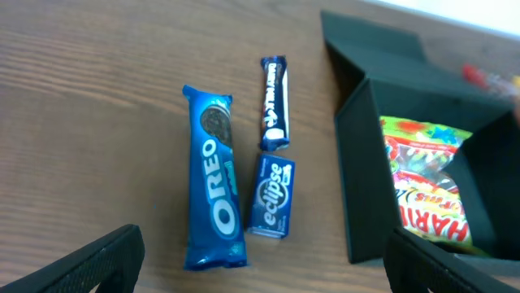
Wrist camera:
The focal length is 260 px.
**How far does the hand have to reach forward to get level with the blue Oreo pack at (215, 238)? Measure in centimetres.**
8.7 cm.

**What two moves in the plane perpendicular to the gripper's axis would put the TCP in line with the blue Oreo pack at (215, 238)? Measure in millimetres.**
Left 37 mm, down 87 mm.

